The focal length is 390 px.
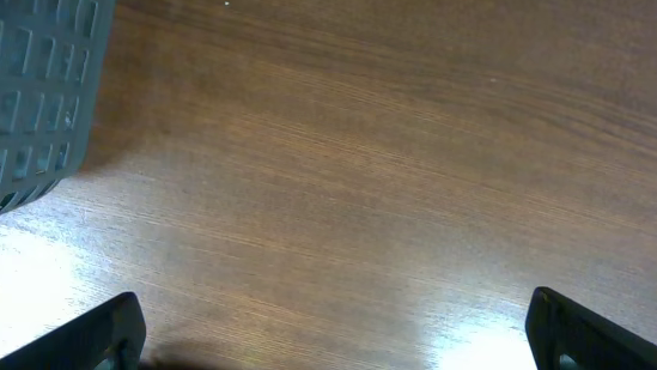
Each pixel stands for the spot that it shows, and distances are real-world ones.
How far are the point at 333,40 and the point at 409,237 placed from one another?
0.637ft

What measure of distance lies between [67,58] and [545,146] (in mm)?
406

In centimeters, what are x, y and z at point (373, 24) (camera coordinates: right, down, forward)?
(4.1, -14.3, 34.1)

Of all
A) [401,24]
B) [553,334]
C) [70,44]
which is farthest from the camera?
[401,24]

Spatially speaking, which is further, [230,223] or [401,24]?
[230,223]

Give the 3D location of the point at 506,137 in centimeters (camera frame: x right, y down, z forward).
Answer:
(16.5, -4.4, 35.3)

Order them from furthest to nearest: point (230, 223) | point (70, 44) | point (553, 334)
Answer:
point (230, 223) > point (70, 44) > point (553, 334)

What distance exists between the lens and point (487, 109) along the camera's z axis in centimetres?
35.0

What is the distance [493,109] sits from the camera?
0.350 meters

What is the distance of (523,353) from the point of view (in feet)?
1.252

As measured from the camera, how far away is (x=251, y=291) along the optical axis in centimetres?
37.4

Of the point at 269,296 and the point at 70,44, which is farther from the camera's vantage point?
the point at 269,296

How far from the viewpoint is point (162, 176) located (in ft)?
1.180

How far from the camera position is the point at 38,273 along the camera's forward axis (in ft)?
1.222

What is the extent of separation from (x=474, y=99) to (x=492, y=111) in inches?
0.80

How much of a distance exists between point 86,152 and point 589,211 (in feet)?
1.552

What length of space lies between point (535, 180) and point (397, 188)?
130 mm

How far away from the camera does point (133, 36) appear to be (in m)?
0.344

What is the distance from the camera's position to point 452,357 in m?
0.382

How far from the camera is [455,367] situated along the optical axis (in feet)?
1.259

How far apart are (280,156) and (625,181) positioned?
1.072 ft

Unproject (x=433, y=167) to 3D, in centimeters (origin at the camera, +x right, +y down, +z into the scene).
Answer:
(9.8, -1.7, 35.7)

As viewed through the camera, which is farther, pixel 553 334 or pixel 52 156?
pixel 52 156
